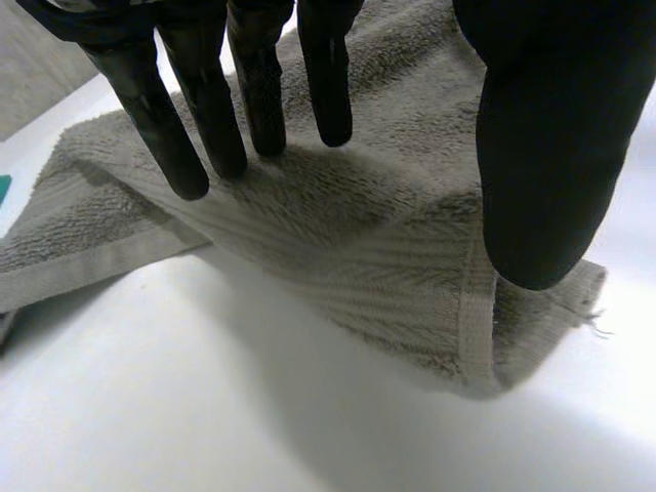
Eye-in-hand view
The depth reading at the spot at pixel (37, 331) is 216 millimetres.
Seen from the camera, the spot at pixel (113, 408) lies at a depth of 172 millimetres.
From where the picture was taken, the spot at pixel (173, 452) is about 156 millimetres away.
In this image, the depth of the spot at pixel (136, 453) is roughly 158 millimetres.
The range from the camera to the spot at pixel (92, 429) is 169 millimetres.
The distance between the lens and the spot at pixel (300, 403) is 158 millimetres.
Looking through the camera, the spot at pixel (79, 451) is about 165 millimetres away.
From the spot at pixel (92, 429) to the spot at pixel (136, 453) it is 27 millimetres.
